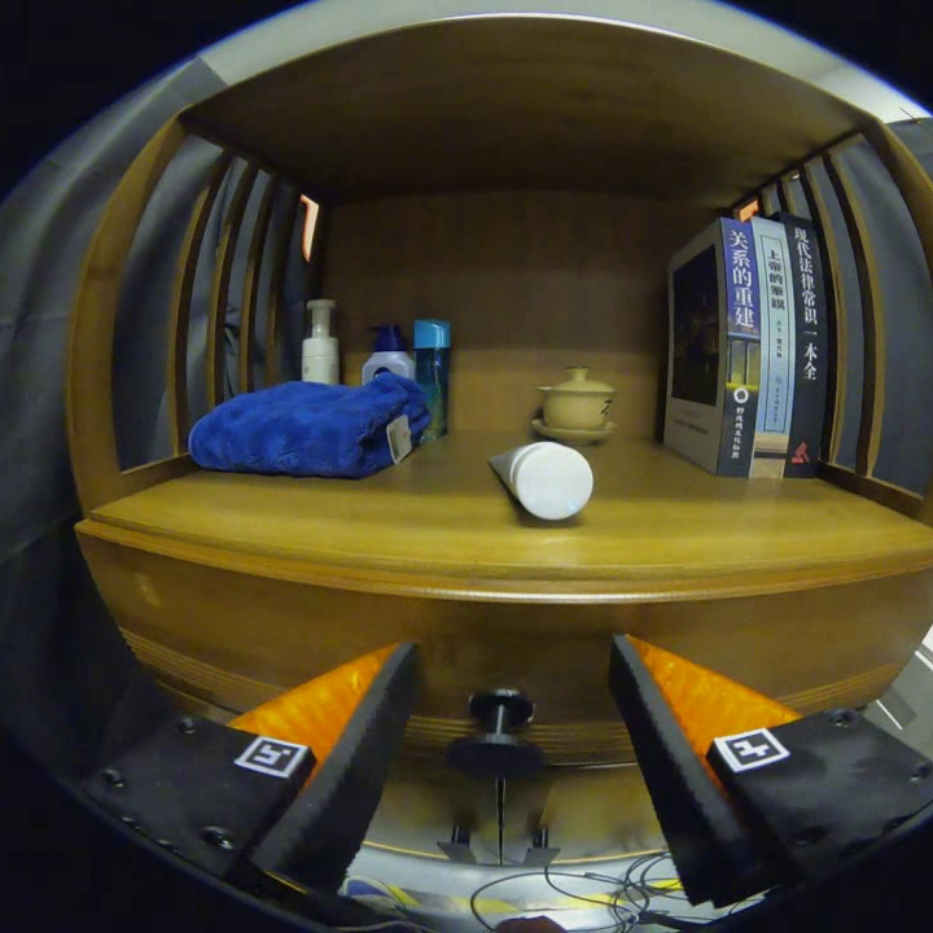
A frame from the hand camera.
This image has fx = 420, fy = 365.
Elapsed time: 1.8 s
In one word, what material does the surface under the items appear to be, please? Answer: Wood
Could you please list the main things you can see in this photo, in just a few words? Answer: Towel, bottles, white tube, lidded cup, books, gripper
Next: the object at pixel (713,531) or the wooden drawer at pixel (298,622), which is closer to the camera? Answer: wooden drawer
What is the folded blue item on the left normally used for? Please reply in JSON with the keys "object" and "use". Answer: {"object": "towel", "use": "drying or wiping"}
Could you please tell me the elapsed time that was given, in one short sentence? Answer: The elapsed time given is 1.8 s.
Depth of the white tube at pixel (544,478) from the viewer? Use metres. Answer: 0.197
